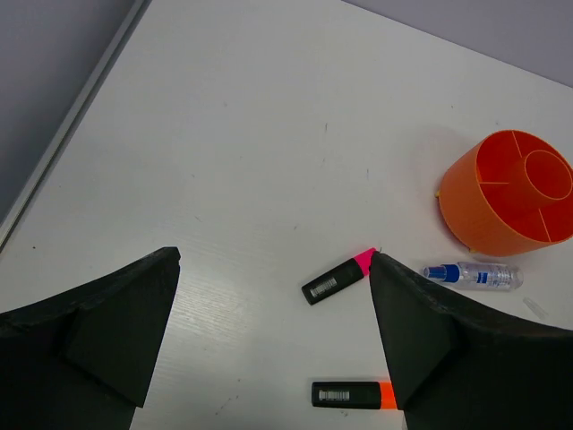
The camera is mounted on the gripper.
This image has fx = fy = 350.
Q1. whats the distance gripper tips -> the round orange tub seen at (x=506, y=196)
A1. 375 millimeters.

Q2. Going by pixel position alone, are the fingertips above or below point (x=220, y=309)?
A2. Above.

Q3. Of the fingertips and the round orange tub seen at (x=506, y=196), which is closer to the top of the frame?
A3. The round orange tub seen at (x=506, y=196).

